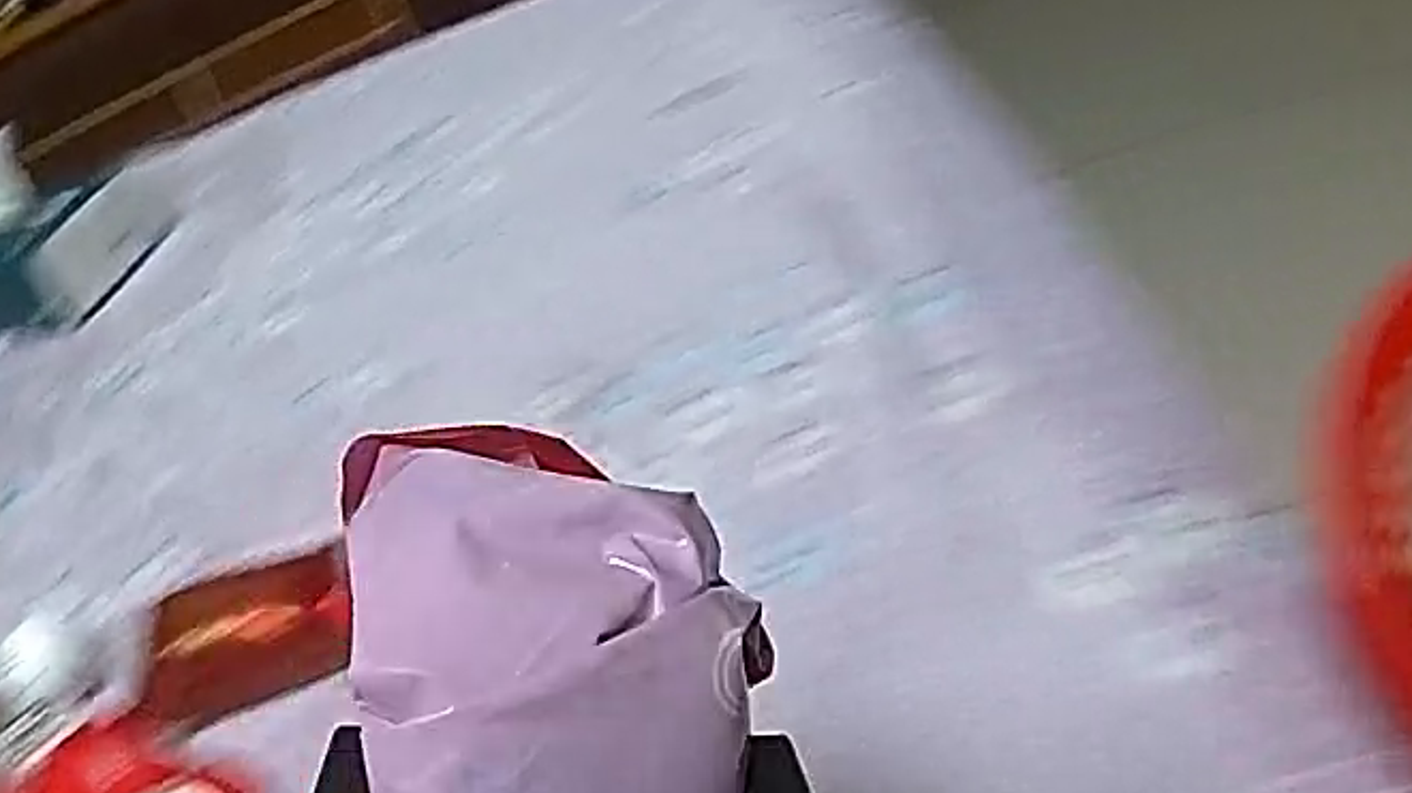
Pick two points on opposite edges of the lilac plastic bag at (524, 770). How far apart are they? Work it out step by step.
Actual size: about 3.1 cm
Edge pixels: (366, 758), (740, 787)
Size in pixels = sqrt((740 - 366)^2 + (787 - 758)^2) = 375 px
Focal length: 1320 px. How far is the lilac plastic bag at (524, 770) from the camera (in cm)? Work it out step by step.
Distance = focal length * actual size / size in pixels = 1320 * 3.1 / 375 = 10.9 cm
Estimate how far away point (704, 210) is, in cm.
49.7
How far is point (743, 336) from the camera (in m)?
0.42
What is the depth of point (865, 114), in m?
0.51
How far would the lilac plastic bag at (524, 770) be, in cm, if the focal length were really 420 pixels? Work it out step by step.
Distance = focal length * actual size / size in pixels = 420 * 3.1 / 375 = 3.5 cm
